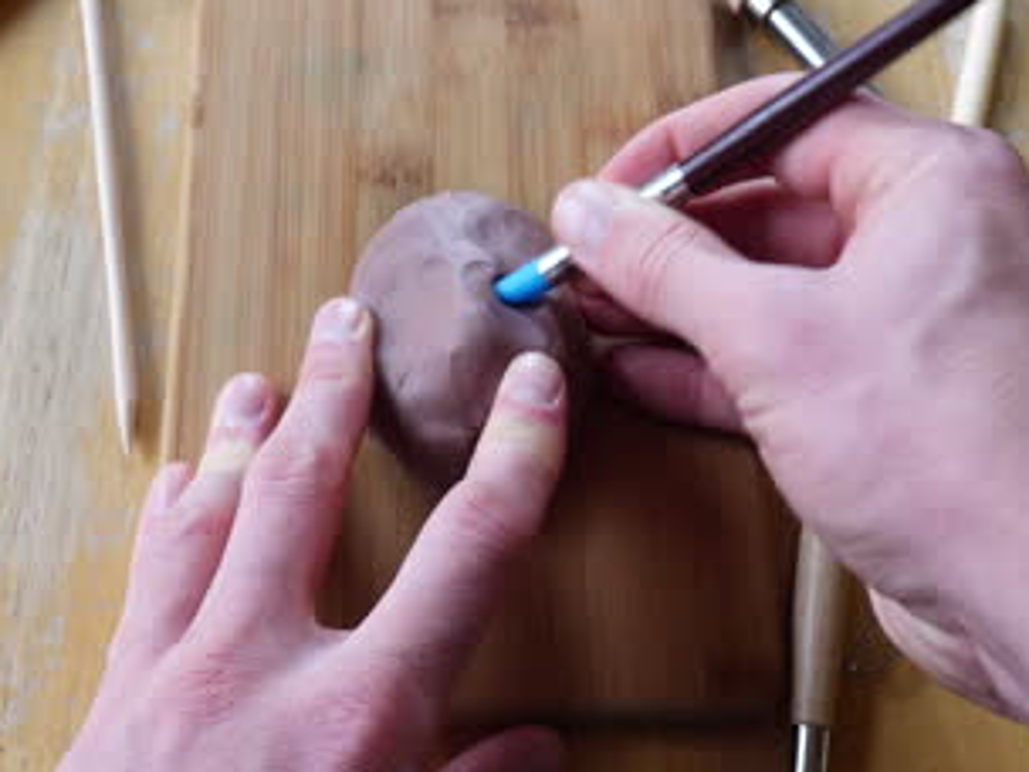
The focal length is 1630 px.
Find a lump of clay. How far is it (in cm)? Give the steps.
Location: (455, 326)
Edge pixels: (434, 482), (472, 194)
Size in the image = √((472 − 434)² + (482 − 194)²) = 290 px
Real size ≈ 7.8 cm
Depth = focal length × real size ÷ size in the image = 1630 × 7.8 ÷ 290 = 43.8 cm
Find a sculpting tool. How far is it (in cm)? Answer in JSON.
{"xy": [110, 201], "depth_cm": 50.5}
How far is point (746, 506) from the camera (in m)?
0.464
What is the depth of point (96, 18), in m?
0.532
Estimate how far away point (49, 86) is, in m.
0.531
